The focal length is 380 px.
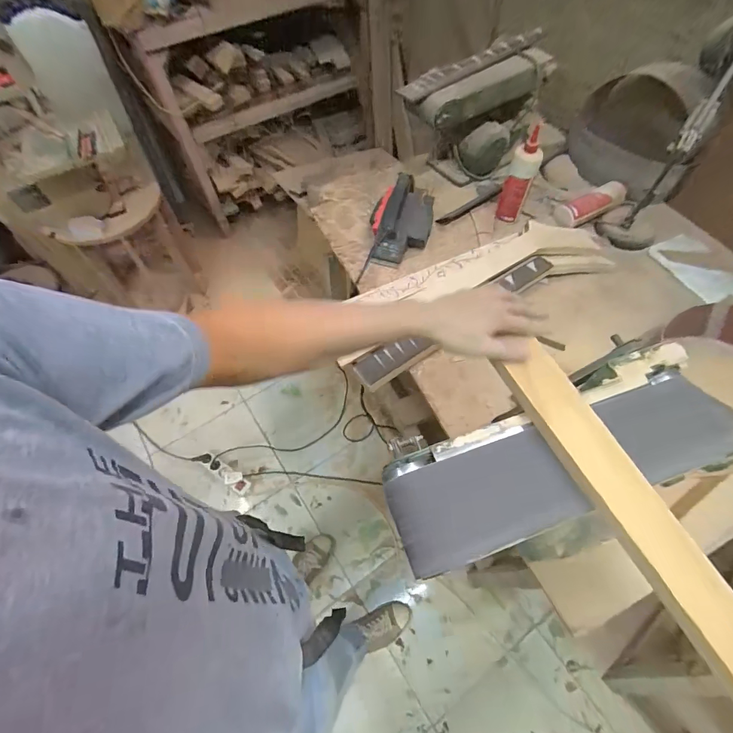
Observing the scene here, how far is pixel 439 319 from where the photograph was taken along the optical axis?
0.43 metres

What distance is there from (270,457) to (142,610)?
121.9cm

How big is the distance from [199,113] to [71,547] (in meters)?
1.74

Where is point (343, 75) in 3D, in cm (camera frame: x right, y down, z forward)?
(-10.4, -131.6, 171.4)

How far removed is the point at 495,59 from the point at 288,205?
1326 mm

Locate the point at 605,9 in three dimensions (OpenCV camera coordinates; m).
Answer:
(0.748, -1.116, 1.185)

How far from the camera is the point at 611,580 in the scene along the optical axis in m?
0.58

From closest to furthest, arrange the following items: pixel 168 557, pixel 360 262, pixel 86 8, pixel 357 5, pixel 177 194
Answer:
pixel 168 557
pixel 360 262
pixel 86 8
pixel 357 5
pixel 177 194

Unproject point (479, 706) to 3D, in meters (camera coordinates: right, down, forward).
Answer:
(0.317, 0.959, 1.069)

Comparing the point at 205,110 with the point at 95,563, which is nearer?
the point at 95,563

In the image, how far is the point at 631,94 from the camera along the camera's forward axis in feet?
3.19

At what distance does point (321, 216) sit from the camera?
3.507 feet

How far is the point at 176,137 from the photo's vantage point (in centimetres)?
153.4

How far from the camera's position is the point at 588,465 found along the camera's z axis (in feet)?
1.38

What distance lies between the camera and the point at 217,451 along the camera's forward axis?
4.459ft

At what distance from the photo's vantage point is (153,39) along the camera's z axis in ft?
3.92

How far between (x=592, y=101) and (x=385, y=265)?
794 millimetres

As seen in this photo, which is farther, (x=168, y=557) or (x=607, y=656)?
(x=607, y=656)

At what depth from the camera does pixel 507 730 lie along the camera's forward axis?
104.1 centimetres

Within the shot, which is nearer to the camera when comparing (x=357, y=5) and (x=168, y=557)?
(x=168, y=557)

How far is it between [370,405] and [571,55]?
1426 mm

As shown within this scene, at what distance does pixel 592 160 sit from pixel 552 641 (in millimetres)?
1368

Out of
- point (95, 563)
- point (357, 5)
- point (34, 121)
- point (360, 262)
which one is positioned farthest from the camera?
point (357, 5)
